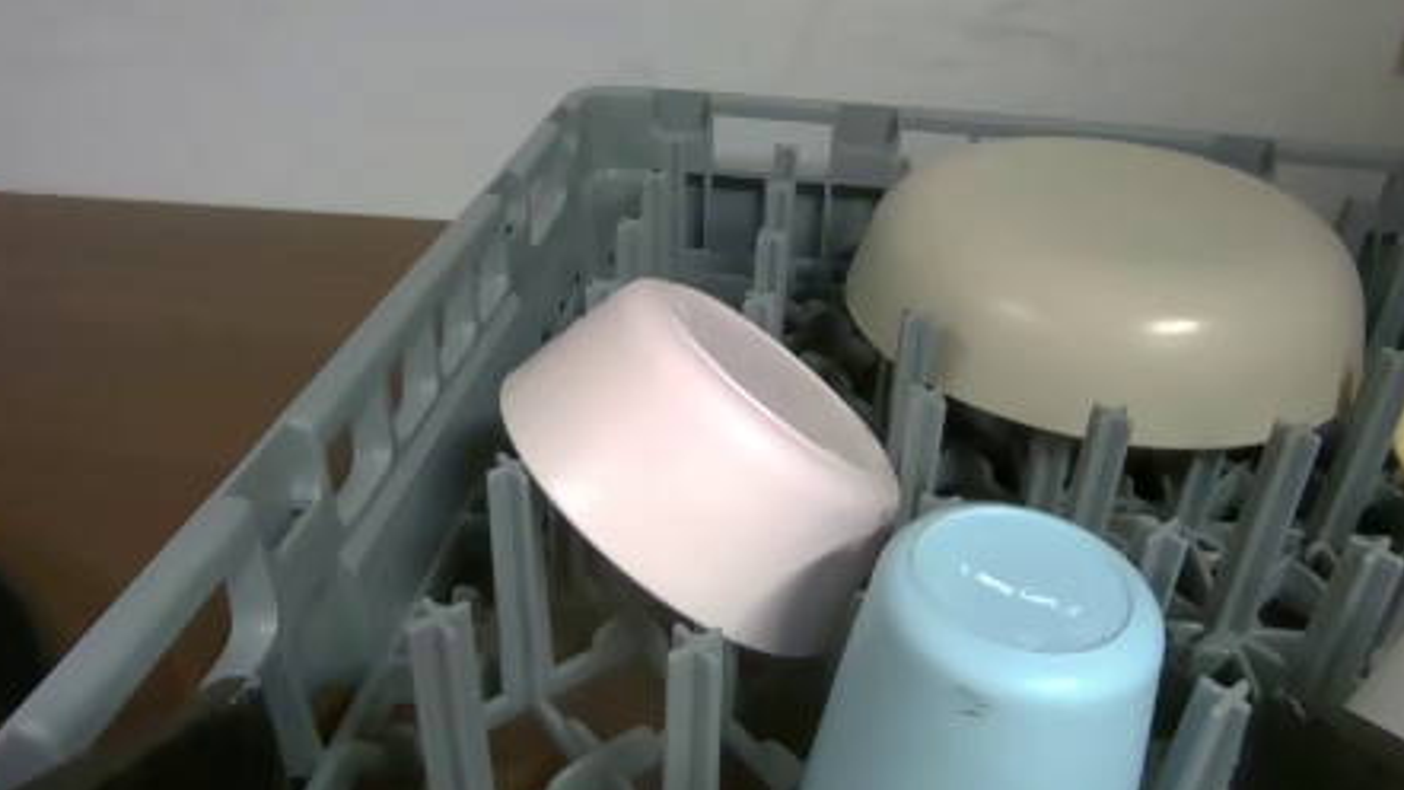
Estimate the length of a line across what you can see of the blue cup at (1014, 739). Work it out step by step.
Real size ≈ 6.4 cm
Edge pixels: (827, 698), (1144, 768)
Size in pixels = √((1144 - 827)² + (768 - 698)²) = 325 px
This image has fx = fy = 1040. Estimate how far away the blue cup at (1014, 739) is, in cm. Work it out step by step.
Distance = focal length × real size / size in pixels = 1040 × 6.4 / 325 = 20.5 cm
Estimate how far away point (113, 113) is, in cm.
60.6
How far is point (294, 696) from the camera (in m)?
0.252
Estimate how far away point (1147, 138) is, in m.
0.529
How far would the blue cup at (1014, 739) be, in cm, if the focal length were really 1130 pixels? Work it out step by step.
Distance = focal length × real size / size in pixels = 1130 × 6.4 / 325 = 22.3 cm
